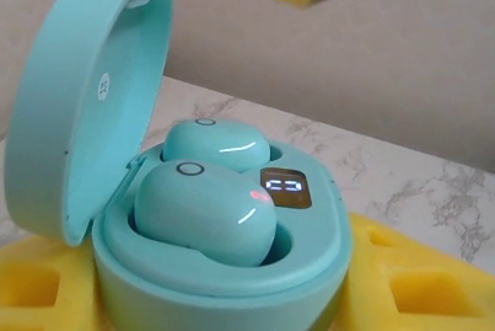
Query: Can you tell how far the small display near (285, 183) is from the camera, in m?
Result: 0.083
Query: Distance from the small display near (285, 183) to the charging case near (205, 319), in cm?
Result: 3.2
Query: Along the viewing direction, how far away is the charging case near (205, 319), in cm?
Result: 5.7
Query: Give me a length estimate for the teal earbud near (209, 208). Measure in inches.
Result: 0.8
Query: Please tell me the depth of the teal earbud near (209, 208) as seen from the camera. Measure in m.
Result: 0.064
